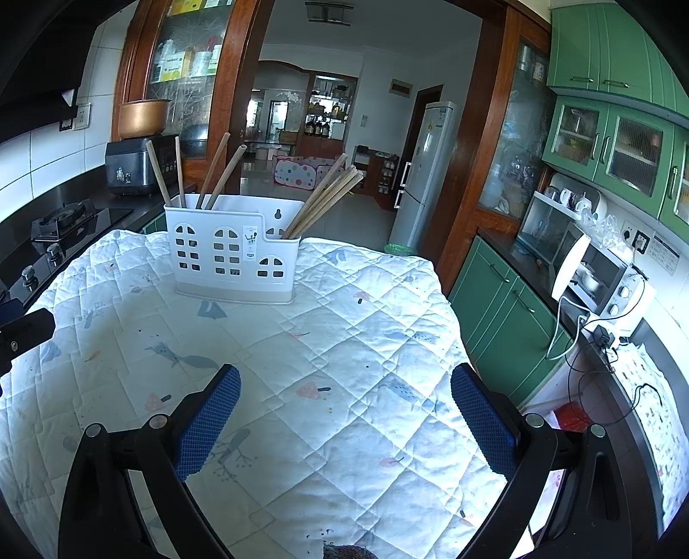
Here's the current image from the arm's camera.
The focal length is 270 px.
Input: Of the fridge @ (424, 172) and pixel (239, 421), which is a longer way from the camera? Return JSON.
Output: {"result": "fridge @ (424, 172)"}
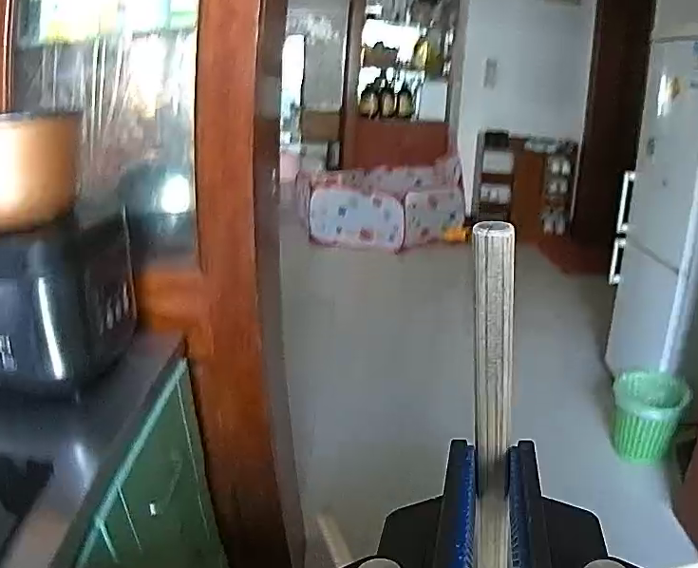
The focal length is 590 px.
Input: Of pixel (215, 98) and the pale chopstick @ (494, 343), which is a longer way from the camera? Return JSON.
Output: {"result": "pixel (215, 98)"}
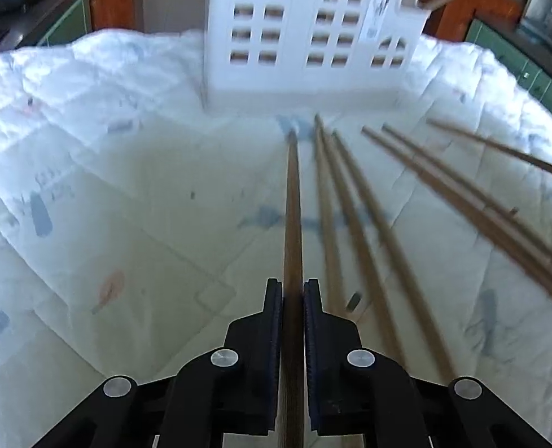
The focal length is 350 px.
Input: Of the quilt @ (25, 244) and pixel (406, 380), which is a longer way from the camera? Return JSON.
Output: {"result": "quilt @ (25, 244)"}
